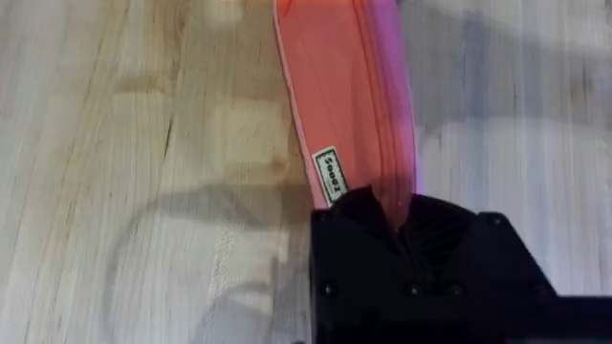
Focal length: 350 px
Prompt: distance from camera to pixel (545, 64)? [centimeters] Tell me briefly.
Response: Along the camera's viewing axis, pixel (545, 64) is 30.1 cm out.

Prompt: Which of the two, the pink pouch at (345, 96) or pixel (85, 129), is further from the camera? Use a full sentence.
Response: From the camera's viewpoint, the farther of the pink pouch at (345, 96) and pixel (85, 129) is pixel (85, 129).

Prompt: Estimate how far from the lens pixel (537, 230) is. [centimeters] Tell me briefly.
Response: The camera sees pixel (537, 230) at a depth of 27.2 cm.

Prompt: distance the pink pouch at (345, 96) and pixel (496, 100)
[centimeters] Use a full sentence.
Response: The 3D distance between the pink pouch at (345, 96) and pixel (496, 100) comes to 17.0 cm.

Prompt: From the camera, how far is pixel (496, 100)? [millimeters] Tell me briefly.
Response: The camera is separated from pixel (496, 100) by 291 mm.

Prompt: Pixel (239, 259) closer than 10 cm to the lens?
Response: nope

